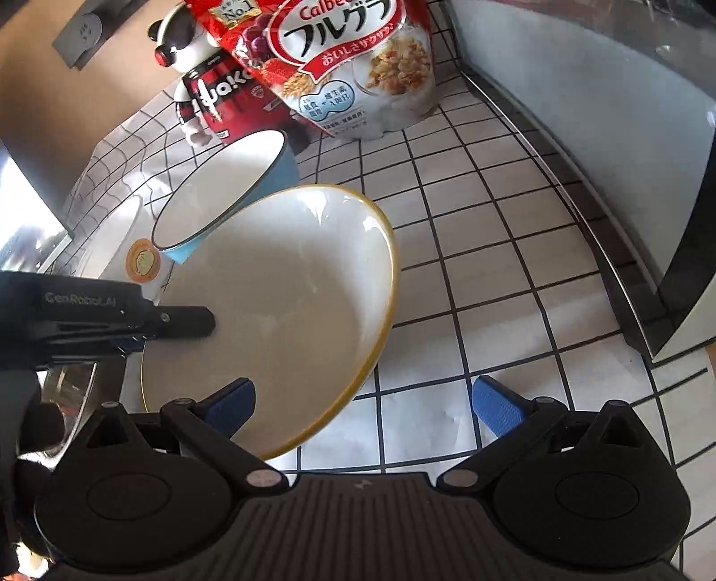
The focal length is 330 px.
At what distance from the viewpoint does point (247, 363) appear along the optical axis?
0.567ft

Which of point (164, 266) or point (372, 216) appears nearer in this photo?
point (372, 216)

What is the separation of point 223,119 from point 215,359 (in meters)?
0.272

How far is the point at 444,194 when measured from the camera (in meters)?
0.236

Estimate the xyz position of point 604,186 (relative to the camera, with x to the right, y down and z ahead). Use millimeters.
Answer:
(123, -58, 129)

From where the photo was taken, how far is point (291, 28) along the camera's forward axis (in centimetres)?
22.8

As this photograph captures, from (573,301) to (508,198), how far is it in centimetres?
9.3

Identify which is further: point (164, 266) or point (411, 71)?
point (164, 266)

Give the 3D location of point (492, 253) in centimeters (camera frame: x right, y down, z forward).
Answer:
(8.0, -2.9, 19.3)

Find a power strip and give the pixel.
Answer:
[85, 31]

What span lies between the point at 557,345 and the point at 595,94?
126 millimetres

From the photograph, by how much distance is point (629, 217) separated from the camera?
113mm

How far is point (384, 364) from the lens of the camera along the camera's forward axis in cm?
18.2

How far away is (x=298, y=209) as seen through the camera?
164 mm

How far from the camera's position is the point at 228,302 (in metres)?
0.177

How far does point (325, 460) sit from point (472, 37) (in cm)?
36.6

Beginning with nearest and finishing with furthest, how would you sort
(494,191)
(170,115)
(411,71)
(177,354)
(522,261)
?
(177,354), (522,261), (494,191), (411,71), (170,115)

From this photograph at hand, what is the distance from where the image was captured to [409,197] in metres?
0.249
